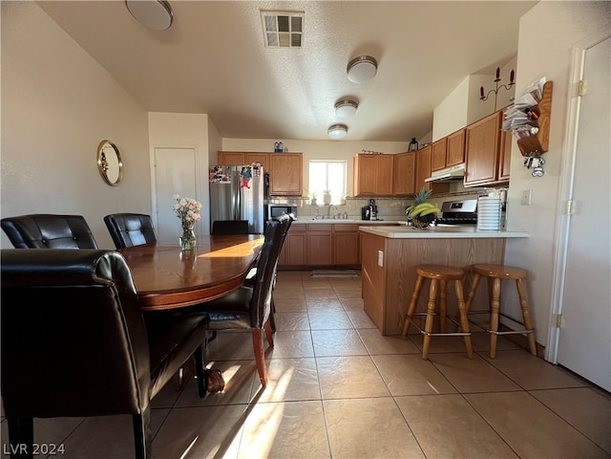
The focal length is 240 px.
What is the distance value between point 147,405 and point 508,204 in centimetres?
261

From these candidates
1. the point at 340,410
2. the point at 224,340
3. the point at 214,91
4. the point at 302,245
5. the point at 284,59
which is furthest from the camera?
the point at 302,245

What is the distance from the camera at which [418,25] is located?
1.96 metres

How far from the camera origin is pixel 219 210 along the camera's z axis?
3.69m

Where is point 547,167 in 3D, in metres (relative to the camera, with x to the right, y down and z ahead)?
(1.65, -0.42, 1.65)

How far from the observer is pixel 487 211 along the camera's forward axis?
6.62ft

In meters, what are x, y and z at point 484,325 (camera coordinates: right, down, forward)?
(1.53, 0.82, 2.07)

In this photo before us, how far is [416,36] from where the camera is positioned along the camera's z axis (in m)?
2.08

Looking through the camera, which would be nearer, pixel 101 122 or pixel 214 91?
pixel 101 122

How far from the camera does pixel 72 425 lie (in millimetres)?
1136

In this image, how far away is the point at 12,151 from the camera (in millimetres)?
1560

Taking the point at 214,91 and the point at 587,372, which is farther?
the point at 214,91

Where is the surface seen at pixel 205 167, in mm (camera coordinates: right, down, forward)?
(-1484, -916, 3586)

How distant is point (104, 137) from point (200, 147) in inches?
47.8

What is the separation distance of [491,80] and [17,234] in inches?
162

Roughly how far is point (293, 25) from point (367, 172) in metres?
2.63

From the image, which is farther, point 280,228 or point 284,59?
point 284,59

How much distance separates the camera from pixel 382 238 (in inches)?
77.4

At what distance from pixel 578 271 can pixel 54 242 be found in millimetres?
3041

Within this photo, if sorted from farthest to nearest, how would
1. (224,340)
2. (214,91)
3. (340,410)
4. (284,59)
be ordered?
(214,91)
(284,59)
(224,340)
(340,410)

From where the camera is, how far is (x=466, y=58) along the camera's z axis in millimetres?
2379

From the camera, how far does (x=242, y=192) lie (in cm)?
365

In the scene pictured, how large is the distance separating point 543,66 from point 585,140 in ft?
2.16
